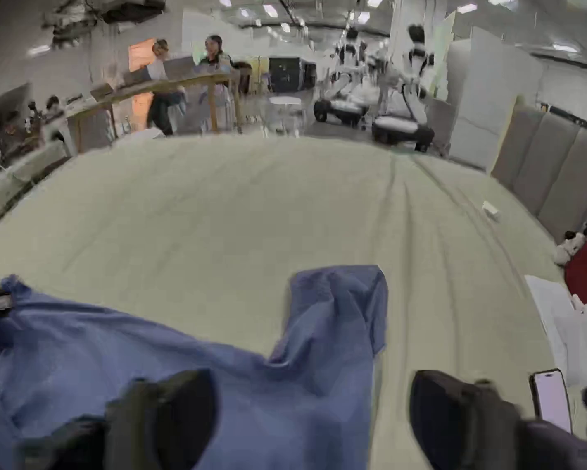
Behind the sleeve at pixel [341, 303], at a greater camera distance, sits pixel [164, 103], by 1847 mm.
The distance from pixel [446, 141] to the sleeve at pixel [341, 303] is 3025 mm.
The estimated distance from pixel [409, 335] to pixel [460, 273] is 152 mm.
